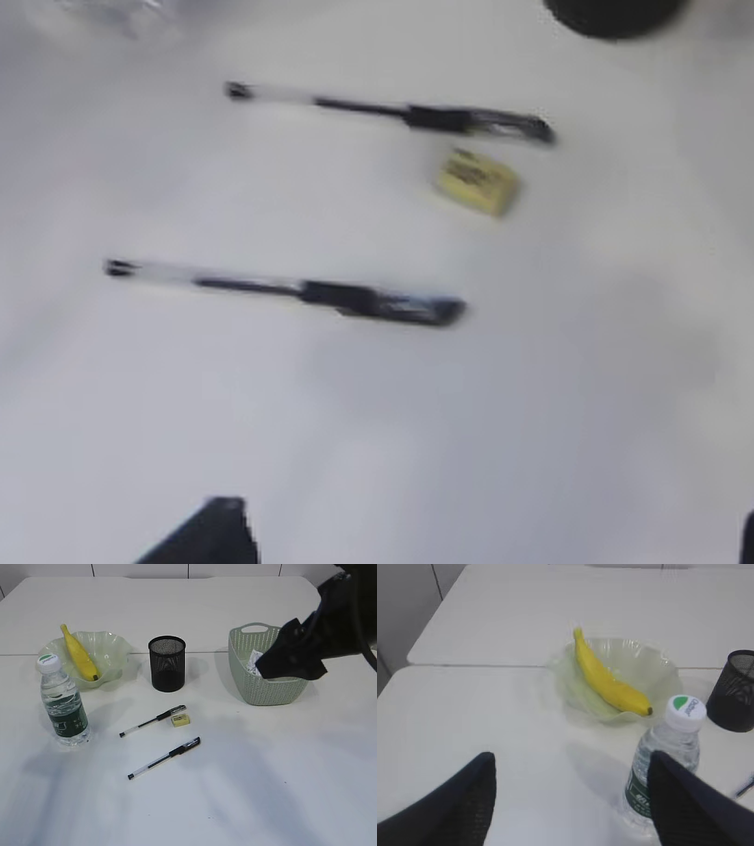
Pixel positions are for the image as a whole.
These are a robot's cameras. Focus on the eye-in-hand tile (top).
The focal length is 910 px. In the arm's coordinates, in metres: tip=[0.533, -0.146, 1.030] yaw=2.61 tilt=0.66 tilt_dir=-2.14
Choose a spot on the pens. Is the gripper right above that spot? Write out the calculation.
Pens: pixel (284, 287)
Spot straight below the gripper: (468, 537)
Error right in the picture: about -0.078 m
Error up in the picture: about 0.107 m
Picture right, in the arm's axes = (cos(yaw), sin(yaw)) = (cos(2.61), sin(2.61)) = (-0.862, 0.507)
Picture up, in the arm's axes = (-sin(yaw), cos(yaw)) = (-0.507, -0.862)
Move = error right * picture right + error up * picture up = -0.078 * (-0.862, 0.507) + 0.107 * (-0.507, -0.862) = (0.013, -0.132) m
New position = tip + move = (0.533, -0.146) + (0.013, -0.132) = (0.546, -0.278) m
Length of the move = sqrt(0.013^2 + (-0.132)^2) = 0.133 m
Lined up (within 0.02 m)? 0.133 >= 0.02, so no
